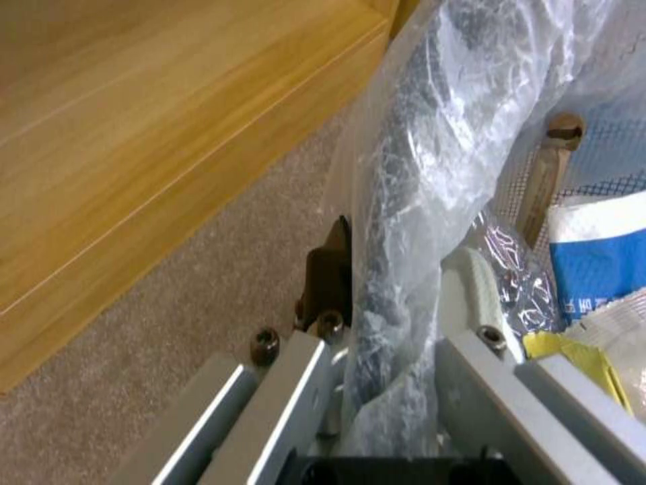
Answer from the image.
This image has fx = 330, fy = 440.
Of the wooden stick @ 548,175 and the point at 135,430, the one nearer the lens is the wooden stick @ 548,175.
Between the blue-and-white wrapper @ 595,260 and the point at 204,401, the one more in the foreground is the point at 204,401.
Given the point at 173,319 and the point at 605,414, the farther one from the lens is the point at 173,319.
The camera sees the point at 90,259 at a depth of 30.1 cm.
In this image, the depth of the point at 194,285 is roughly 38.6 cm.
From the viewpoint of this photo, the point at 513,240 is 19.0 cm away.
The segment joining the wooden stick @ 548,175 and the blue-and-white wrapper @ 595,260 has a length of 4.6 cm.
